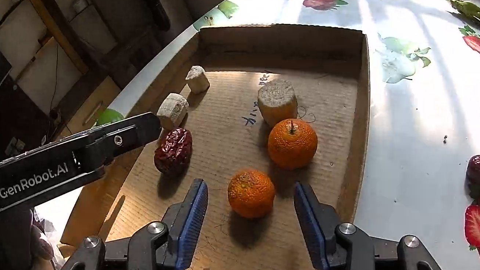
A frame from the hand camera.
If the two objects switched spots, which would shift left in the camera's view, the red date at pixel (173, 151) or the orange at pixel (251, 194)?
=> the orange
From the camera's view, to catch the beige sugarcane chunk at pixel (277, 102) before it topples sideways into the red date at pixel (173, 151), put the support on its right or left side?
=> left
